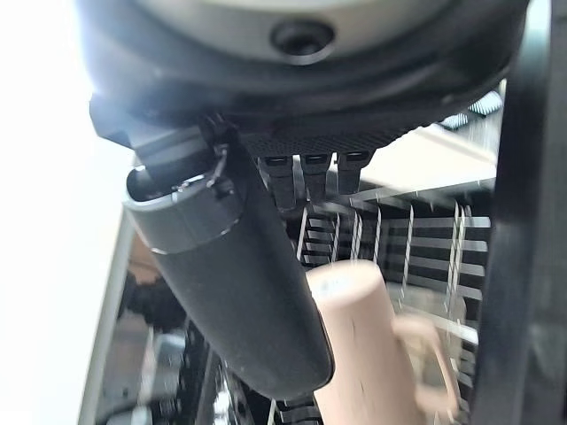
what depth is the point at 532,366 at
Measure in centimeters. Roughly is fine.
Close to 7 cm.
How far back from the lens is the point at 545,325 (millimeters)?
Depth: 71 mm.
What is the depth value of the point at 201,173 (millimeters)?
Looks like 64 mm.
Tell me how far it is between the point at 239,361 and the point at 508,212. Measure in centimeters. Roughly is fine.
Somewhere around 10 cm.
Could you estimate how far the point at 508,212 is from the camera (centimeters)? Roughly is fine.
Roughly 8 cm.
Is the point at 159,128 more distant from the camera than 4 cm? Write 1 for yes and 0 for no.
1
